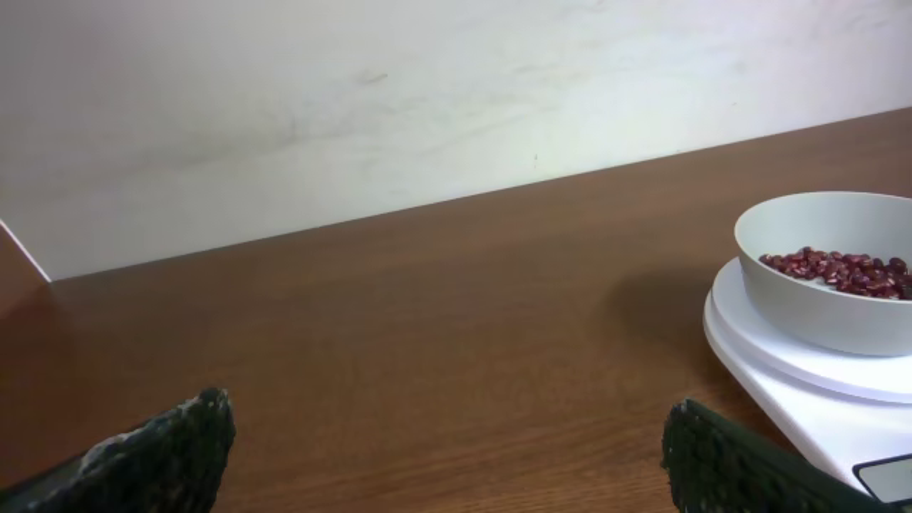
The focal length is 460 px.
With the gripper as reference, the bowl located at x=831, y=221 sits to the right.
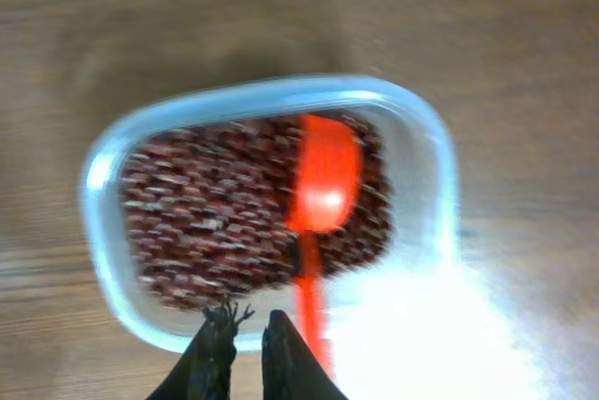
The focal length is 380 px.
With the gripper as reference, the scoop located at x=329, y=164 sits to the right.
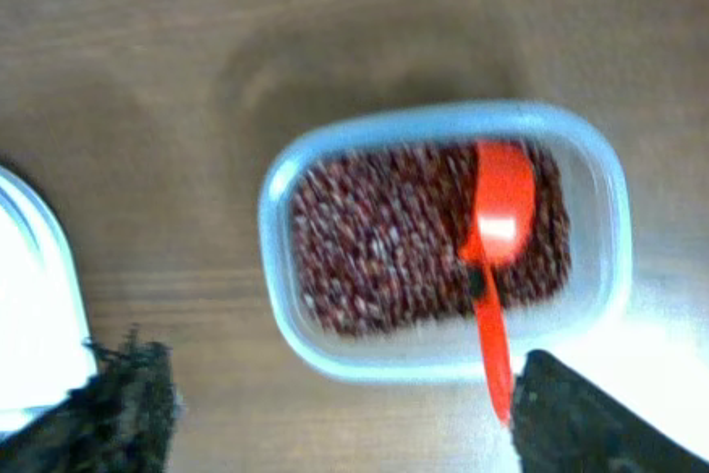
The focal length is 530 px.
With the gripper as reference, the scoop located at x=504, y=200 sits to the right.
